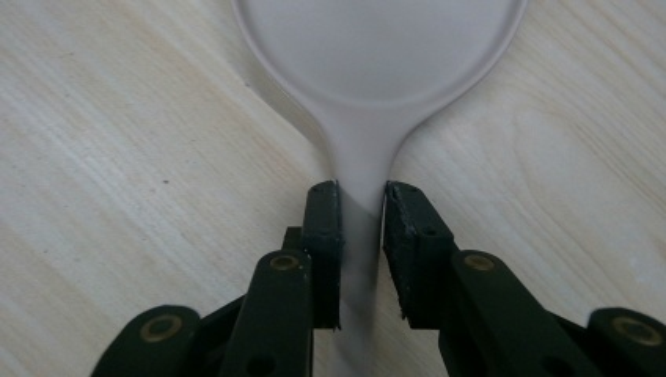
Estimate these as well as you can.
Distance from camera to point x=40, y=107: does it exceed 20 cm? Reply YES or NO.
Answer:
NO
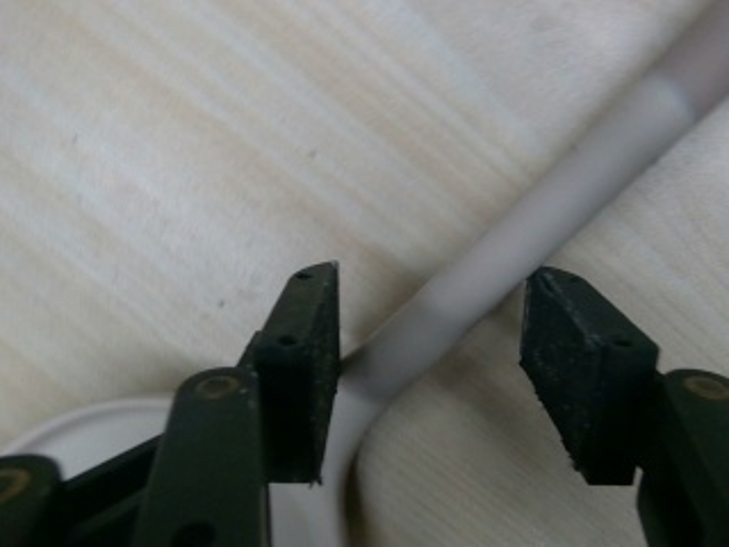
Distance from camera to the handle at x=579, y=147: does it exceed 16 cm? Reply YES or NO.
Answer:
NO
